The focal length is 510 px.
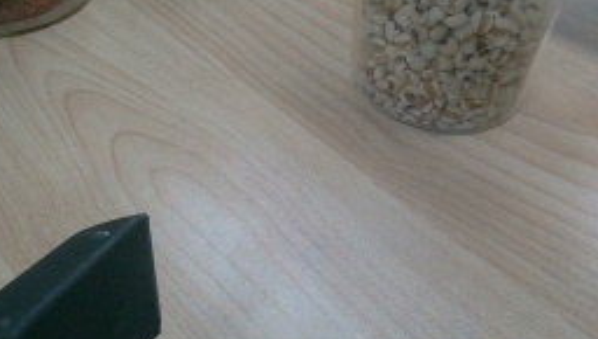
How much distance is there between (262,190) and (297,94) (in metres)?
0.057

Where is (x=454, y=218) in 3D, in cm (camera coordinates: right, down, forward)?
(5.5, 1.7, 17.4)

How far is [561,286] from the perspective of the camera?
0.500 feet

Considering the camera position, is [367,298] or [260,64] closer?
[367,298]

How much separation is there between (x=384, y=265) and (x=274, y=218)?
0.042 meters

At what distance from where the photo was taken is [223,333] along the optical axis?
149mm

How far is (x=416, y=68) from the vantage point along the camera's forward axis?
0.186 meters

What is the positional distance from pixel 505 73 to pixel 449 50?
25 mm

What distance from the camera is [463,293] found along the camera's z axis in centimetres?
15.3

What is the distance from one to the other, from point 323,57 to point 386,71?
2.16 inches

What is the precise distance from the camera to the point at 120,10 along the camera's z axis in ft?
0.918

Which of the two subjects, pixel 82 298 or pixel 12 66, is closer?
pixel 82 298

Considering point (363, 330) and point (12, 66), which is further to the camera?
point (12, 66)

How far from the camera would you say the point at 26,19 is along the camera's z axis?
26.2 cm

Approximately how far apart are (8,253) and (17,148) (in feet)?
0.170

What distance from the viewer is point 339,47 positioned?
0.817 feet

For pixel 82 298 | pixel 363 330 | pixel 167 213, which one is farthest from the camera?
pixel 167 213

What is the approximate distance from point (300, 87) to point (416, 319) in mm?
119

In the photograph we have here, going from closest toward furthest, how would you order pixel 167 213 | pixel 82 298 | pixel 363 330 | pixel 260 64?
pixel 82 298
pixel 363 330
pixel 167 213
pixel 260 64

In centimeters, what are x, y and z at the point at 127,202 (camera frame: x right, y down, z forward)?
(-6.1, 1.2, 18.7)

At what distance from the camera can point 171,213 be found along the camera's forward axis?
182 mm

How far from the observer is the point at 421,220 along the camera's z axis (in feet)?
0.570

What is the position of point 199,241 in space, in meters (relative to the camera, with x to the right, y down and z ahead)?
(-0.033, 0.024, 0.173)
